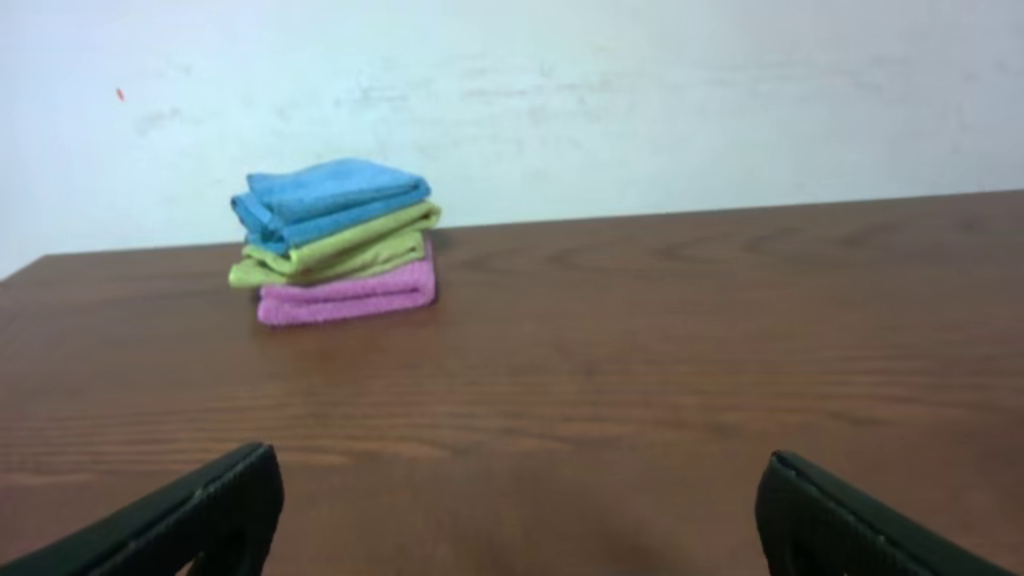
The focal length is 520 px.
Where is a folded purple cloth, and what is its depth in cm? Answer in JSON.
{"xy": [344, 296], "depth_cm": 46.5}
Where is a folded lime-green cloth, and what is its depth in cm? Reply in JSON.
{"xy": [338, 245], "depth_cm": 45.8}
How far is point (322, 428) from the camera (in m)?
0.348
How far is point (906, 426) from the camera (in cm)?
31.6
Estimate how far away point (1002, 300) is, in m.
0.424
